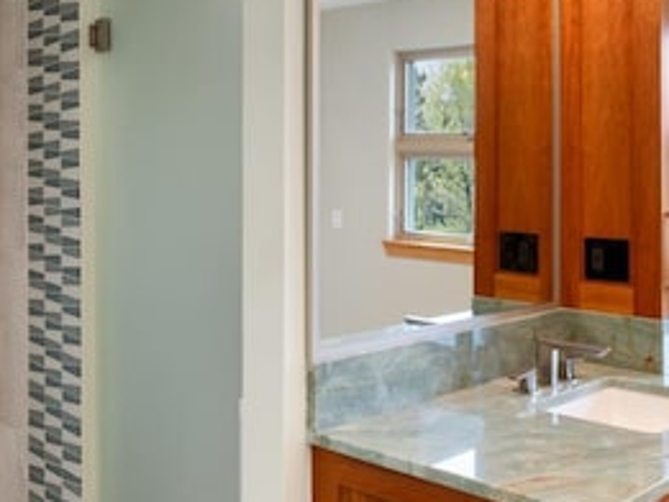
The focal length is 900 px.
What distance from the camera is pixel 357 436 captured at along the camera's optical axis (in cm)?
212

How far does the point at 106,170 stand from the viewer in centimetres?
266

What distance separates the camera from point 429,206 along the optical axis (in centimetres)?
251

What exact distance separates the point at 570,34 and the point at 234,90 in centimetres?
115

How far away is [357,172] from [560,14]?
1072 millimetres

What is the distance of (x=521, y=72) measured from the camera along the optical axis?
2773 millimetres

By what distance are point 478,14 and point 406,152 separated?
0.51m

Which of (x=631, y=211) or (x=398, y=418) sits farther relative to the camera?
(x=631, y=211)

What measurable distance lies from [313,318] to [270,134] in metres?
0.43

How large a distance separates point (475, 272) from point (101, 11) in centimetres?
134

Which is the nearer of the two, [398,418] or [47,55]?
[398,418]

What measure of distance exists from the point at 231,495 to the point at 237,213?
2.43 feet

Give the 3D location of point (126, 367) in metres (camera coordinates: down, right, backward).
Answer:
(0.35, -0.62, -2.66)

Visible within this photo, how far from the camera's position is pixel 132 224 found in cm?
261

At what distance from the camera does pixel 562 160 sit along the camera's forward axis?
2.93 m

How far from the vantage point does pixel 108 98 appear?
2634 mm

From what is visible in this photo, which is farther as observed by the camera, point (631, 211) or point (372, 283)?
point (631, 211)

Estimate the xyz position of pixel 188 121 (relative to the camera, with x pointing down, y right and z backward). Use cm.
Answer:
(-36, -40, -243)

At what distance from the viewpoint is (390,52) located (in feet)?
7.65

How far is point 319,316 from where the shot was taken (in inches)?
83.3

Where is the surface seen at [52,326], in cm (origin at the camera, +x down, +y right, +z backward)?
(25, -91, -283)
